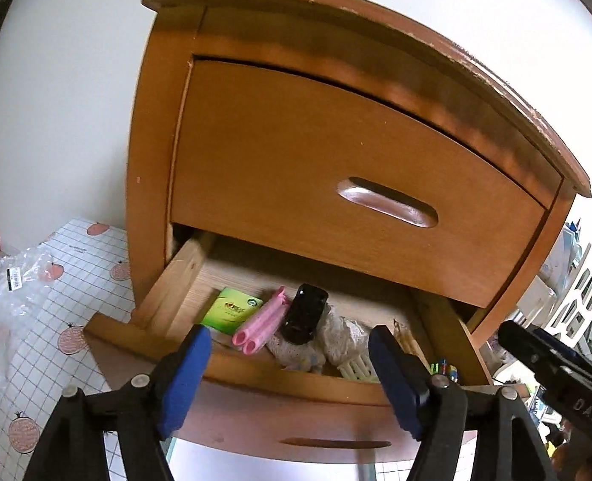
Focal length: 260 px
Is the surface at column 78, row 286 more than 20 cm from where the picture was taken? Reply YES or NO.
YES
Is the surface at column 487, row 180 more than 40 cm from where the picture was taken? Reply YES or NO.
NO
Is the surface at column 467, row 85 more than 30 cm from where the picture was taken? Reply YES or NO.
NO
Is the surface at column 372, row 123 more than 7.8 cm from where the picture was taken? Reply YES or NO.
YES
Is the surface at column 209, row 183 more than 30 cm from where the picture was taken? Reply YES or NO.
NO
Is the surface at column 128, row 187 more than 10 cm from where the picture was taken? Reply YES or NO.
YES
